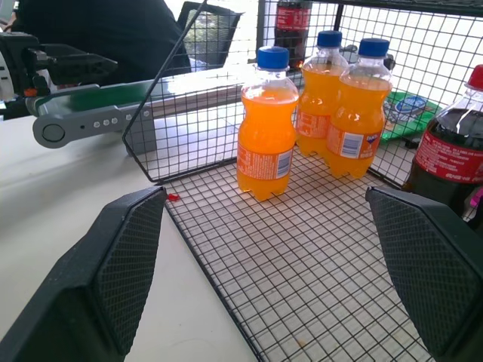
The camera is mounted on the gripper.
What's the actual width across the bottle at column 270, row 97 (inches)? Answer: 2.0 inches
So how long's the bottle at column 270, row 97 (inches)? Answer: 6.4 inches
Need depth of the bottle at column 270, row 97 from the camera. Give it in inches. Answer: 11.3 inches
